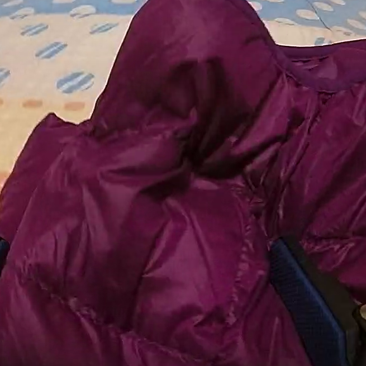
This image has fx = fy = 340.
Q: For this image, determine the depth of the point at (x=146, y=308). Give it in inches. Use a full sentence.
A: Seen from the camera, the point at (x=146, y=308) lies at a depth of 3.2 inches.
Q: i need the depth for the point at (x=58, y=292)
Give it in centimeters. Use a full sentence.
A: Along the camera's viewing axis, the point at (x=58, y=292) is 8.0 centimeters out.
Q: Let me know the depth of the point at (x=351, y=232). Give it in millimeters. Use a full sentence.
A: The point at (x=351, y=232) sits 108 millimeters from the camera.
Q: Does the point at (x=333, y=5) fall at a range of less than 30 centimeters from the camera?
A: No
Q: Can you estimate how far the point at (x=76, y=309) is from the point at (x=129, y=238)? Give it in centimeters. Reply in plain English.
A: Straight-line distance, the point at (x=129, y=238) to the point at (x=76, y=309): 2.3 centimeters.
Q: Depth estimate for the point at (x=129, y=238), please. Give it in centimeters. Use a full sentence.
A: Relative to the camera, the point at (x=129, y=238) sits at a depth of 8.7 centimeters.
